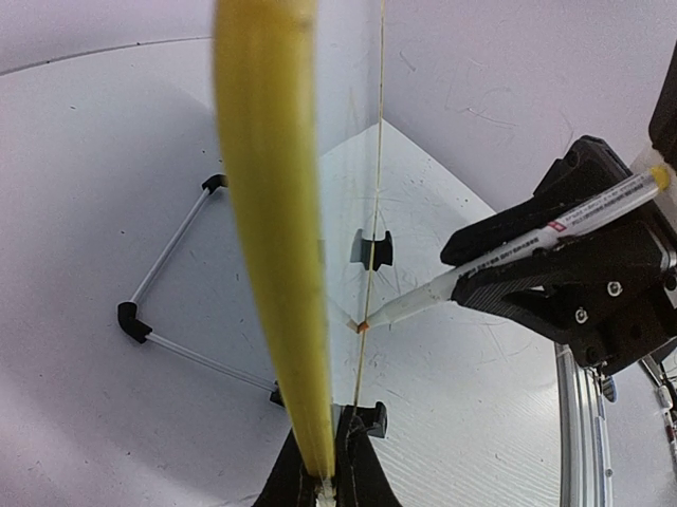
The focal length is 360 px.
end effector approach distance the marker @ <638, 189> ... 0.03 m
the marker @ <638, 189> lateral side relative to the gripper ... Right
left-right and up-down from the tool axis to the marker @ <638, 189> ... Right 0.11 m, then up 0.07 m
